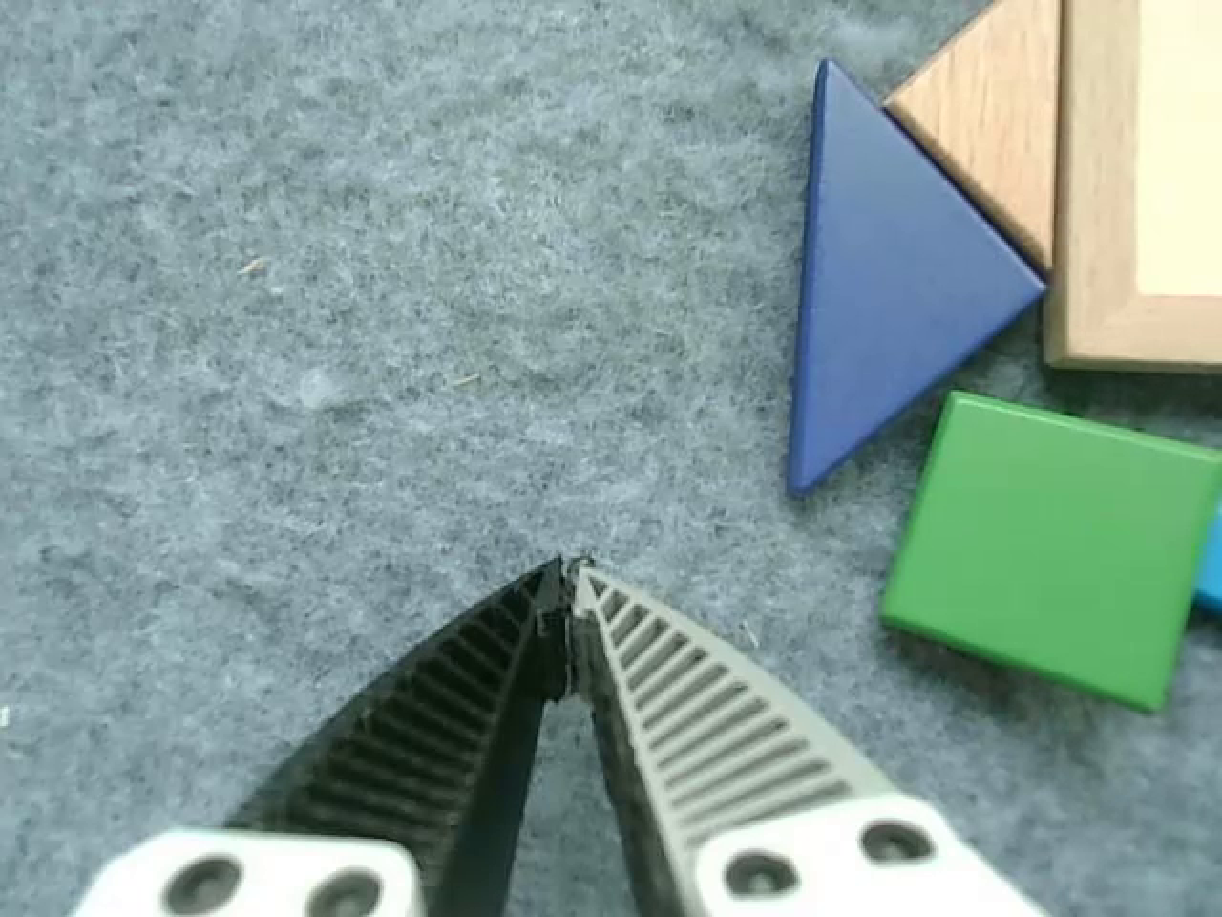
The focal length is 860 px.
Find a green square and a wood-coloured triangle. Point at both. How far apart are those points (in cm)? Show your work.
Green square: pixel (1051, 545), depth: about 11.5 cm
Wood-coloured triangle: pixel (991, 115), depth: about 12.4 cm
Difference across the image: about 6.1 cm
Depth difference = 12.4 - 11.5 = 0.9 cm
Distance = sqrt(difference across the image^2 + depth difference^2) = sqrt(6.1^2 + 0.9^2) = 6.2 cm
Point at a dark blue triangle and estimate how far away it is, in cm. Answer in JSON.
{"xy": [877, 304], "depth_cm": 12.4}
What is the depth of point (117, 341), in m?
0.14
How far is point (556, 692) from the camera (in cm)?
11.9
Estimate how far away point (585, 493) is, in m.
0.13
